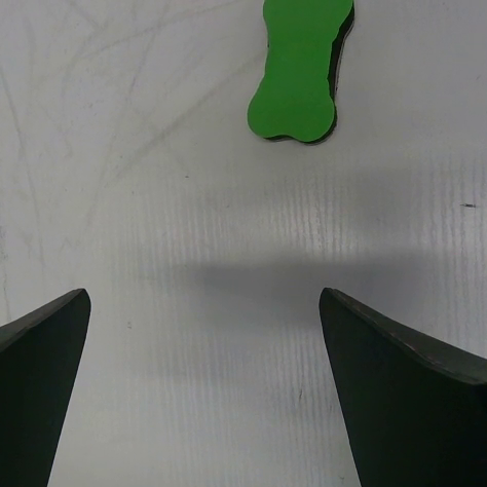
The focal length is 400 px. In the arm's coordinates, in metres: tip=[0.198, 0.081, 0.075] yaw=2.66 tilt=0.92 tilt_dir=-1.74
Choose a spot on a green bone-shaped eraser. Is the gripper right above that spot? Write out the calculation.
Green bone-shaped eraser: at (299, 66)
Where the gripper would land: (254, 281)
Offset right in the image ≈ 0.027 m
Offset up in the image ≈ 0.102 m
Image right, in the arm's axes = (cos(yaw), sin(yaw)) = (cos(2.66), sin(2.66)) = (-0.886, 0.463)
Image up, in the arm's axes = (-sin(yaw), cos(yaw)) = (-0.463, -0.886)
Move = offset right × image right + offset up × image up = 0.027 × (-0.886, 0.463) + 0.102 × (-0.463, -0.886) = (-0.071, -0.078) m
Goal = tip + move = (0.198, 0.081) + (-0.071, -0.078) = (0.127, 0.003) m
Distance to move = √((-0.071)² + (-0.078)²) = 0.105 m
Lined up (within 0.02 m)? 0.105 ≥ 0.02, so no
